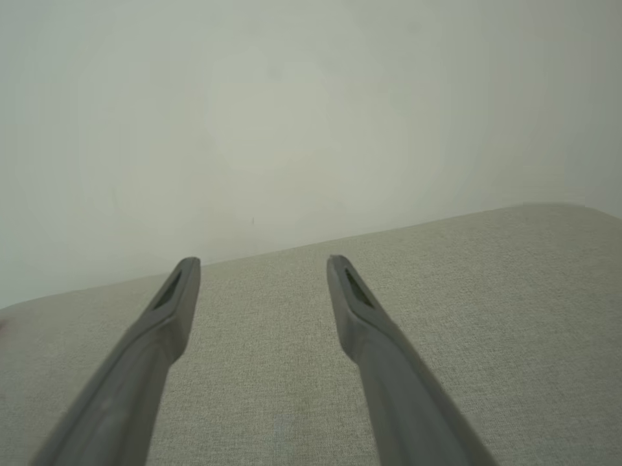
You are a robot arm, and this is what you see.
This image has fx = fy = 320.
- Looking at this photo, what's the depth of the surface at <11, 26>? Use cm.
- 52.1 cm.
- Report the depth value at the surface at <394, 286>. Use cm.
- 33.6 cm.
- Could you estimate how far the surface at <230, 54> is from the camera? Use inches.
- 21.5 in.
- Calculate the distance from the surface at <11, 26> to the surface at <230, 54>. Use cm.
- 40.8 cm.
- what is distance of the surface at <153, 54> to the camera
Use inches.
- 21.4 in.
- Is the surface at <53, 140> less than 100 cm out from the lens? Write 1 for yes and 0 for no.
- 1
